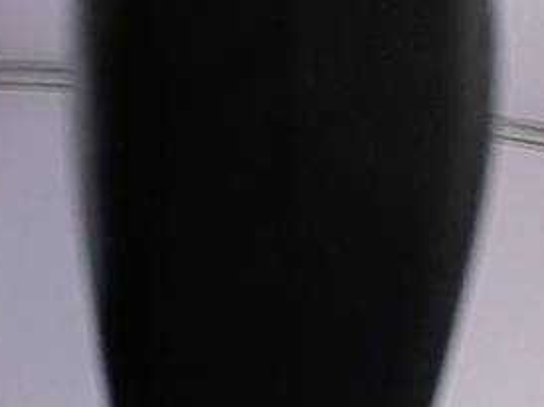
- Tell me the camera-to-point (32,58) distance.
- 35.0 inches.
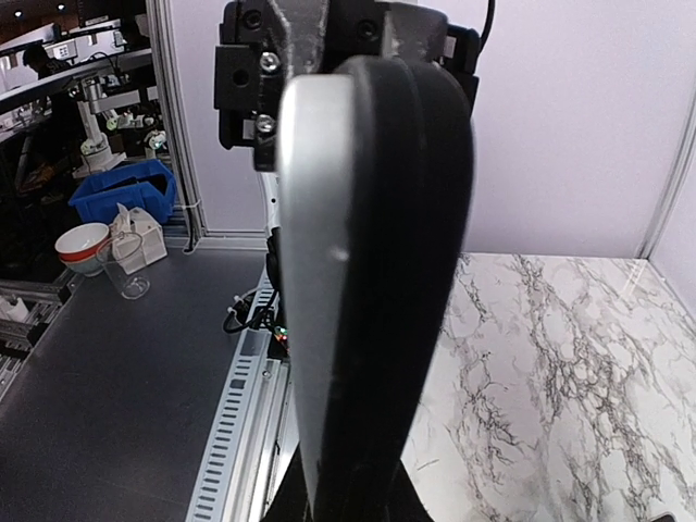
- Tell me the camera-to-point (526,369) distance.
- 18.2 inches.
